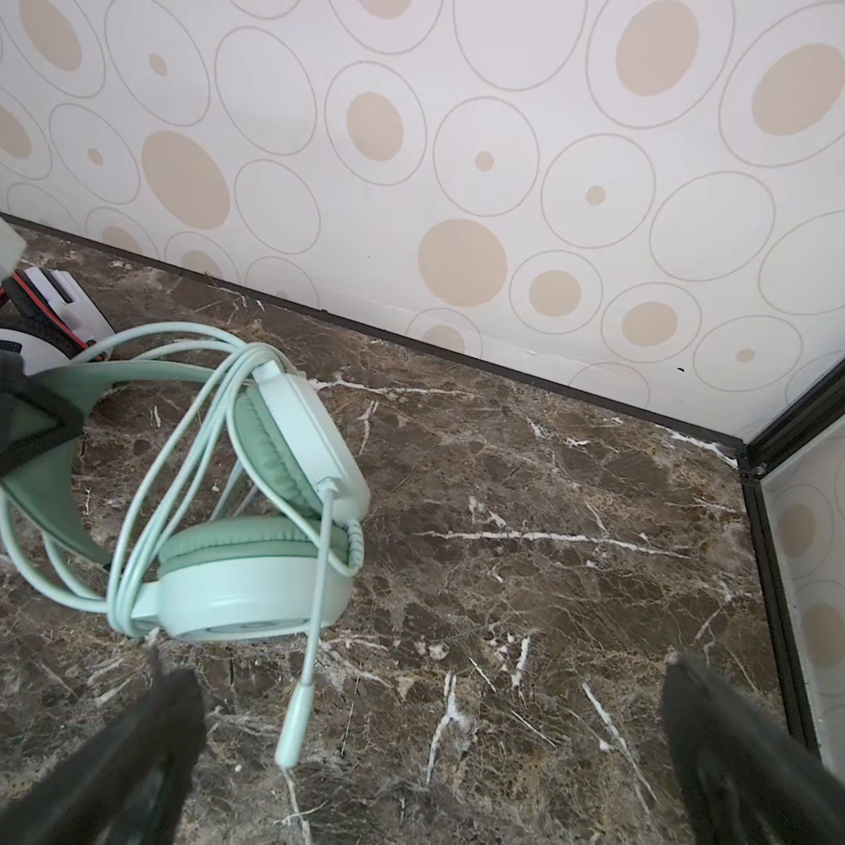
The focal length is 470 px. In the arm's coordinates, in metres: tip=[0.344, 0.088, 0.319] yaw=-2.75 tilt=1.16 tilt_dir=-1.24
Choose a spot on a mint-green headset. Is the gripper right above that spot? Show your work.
Mint-green headset: at (251, 576)
Going straight down, the gripper lands at: (367, 794)
Gap right in the picture ≈ -0.066 m
Gap up in the picture ≈ 0.065 m
Picture right, in the arm's axes = (cos(yaw), sin(yaw)) = (cos(-2.75), sin(-2.75)) = (-0.924, -0.382)
Picture up, in the arm's axes = (-sin(yaw), cos(yaw)) = (0.382, -0.924)
Move = gap right × picture right + gap up × picture up = -0.066 × (-0.924, -0.382) + 0.065 × (0.382, -0.924) = (0.086, -0.035) m
Target = tip + move = (0.344, 0.088) + (0.086, -0.035) = (0.430, 0.053) m
Length of the move = √(0.086² + (-0.035)²) = 0.093 m
Lined up (within 0.02 m)? 0.093 ≥ 0.02, so no
